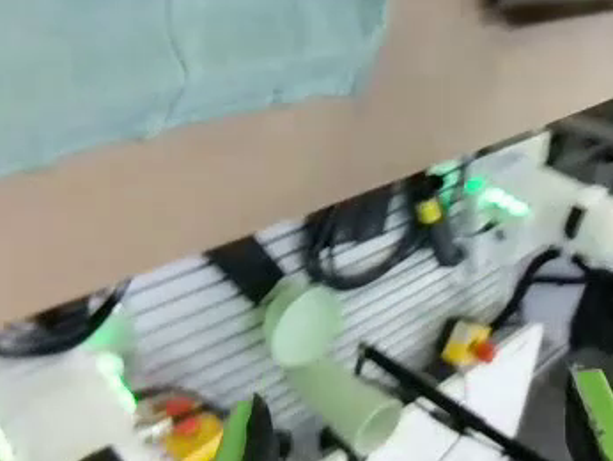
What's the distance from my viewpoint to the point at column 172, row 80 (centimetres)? 42.2 centimetres
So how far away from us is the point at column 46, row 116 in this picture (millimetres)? 389 millimetres
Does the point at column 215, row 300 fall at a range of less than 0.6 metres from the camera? no
